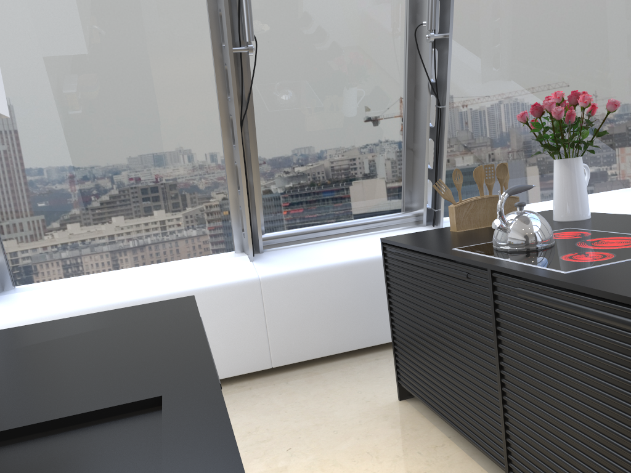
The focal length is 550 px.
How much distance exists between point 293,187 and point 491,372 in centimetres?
213

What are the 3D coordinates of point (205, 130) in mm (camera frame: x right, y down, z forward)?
(-690, -663, 3426)

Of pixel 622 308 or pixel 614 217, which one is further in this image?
pixel 614 217

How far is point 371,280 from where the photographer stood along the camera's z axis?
351 centimetres

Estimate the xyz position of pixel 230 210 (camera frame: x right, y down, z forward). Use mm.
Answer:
(-564, -170, 3639)

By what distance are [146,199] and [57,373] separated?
2348 millimetres

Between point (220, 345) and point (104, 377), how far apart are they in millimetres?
2139

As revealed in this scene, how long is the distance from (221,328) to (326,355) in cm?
69

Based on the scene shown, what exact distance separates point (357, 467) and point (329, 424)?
428 millimetres

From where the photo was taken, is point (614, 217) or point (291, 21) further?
point (291, 21)

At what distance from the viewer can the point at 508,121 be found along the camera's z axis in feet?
13.3

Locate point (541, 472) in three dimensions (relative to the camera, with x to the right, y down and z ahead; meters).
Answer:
(0.71, 0.74, 1.72)

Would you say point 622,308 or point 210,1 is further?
point 210,1

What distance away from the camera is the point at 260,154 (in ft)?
11.8

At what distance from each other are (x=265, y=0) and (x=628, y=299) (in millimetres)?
2715

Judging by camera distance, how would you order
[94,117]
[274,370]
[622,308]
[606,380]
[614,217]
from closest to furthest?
[622,308], [606,380], [614,217], [94,117], [274,370]

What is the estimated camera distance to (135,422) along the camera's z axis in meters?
0.97

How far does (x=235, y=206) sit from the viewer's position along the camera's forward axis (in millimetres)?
3637

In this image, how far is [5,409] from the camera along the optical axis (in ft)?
3.50

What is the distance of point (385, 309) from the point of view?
11.7ft

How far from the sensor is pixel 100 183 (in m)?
3.36

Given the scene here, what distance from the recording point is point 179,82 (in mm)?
3280

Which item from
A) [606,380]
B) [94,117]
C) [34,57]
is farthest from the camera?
[94,117]
